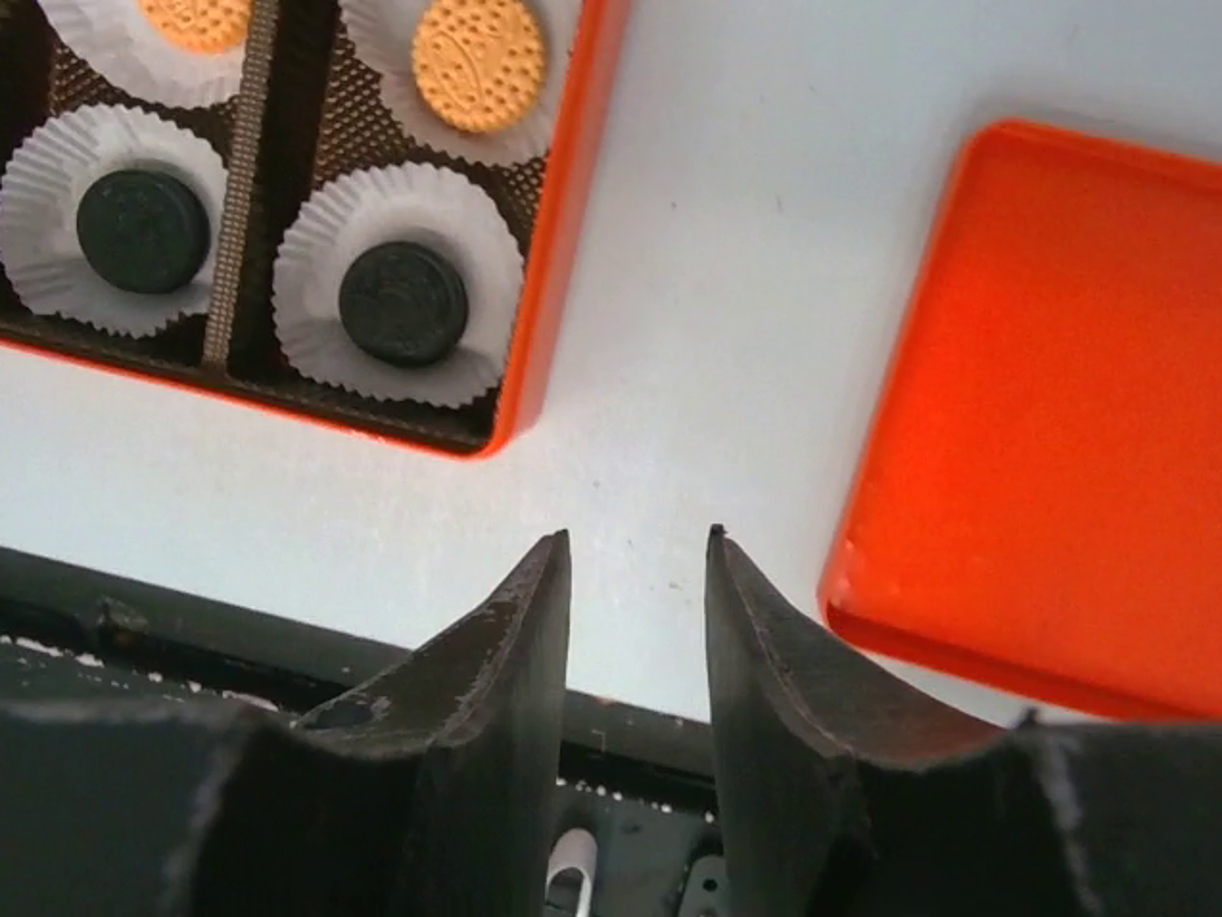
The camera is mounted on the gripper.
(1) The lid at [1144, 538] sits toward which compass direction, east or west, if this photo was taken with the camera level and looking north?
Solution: east
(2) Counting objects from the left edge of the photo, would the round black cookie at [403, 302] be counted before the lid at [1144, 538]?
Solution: yes
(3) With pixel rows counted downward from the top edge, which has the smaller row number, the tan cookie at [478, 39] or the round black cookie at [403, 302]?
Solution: the tan cookie
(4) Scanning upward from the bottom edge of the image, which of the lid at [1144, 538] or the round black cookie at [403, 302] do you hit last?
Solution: the round black cookie
